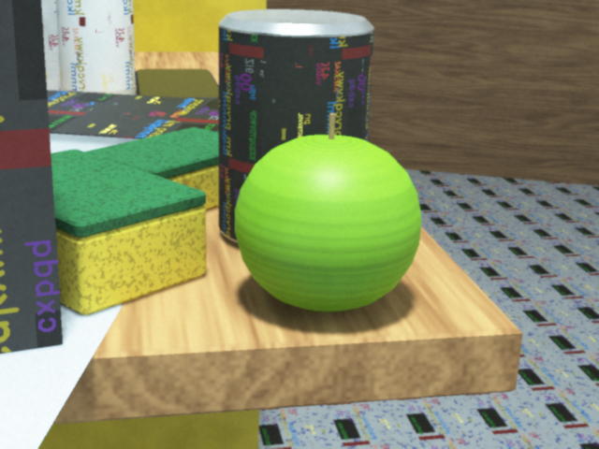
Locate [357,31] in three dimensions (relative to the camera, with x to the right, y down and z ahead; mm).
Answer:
(26, -87, 402)

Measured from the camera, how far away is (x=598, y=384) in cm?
200.4

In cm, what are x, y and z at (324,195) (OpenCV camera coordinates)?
(0.9, -1.1, 33.1)

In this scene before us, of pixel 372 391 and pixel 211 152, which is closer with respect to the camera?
pixel 372 391

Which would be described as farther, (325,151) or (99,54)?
(99,54)

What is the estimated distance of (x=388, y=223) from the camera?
1.106ft

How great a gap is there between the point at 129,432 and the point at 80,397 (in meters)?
0.915

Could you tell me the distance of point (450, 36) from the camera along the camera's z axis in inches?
137.50

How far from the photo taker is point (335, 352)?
347mm

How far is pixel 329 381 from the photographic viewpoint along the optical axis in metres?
0.350

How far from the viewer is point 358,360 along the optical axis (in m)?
0.350

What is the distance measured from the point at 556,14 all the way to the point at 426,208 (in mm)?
922

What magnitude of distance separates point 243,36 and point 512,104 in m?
3.267

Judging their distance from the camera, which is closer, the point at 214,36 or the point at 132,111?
the point at 132,111

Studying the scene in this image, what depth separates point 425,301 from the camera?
0.382 m

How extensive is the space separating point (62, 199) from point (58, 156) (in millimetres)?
72

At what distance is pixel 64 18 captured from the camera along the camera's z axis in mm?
715

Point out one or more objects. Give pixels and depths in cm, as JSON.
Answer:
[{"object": "phone", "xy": [177, 83], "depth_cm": 81.1}]
